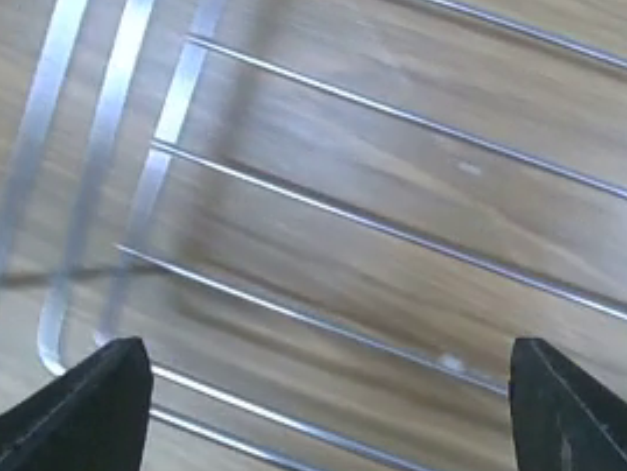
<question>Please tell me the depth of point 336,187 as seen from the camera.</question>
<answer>Its depth is about 269 millimetres.</answer>
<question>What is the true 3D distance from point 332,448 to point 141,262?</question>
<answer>It comes to 81 millimetres.</answer>
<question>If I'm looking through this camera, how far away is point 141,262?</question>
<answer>That's 281 millimetres.</answer>
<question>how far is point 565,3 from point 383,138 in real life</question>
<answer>Straight line: 64 millimetres.</answer>
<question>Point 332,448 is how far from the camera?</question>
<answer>Around 274 millimetres.</answer>
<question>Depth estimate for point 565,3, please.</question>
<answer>Close to 253 millimetres.</answer>
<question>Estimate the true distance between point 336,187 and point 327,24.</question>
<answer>Around 47 millimetres, point to point.</answer>
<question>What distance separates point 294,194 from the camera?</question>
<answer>271 millimetres, roughly.</answer>
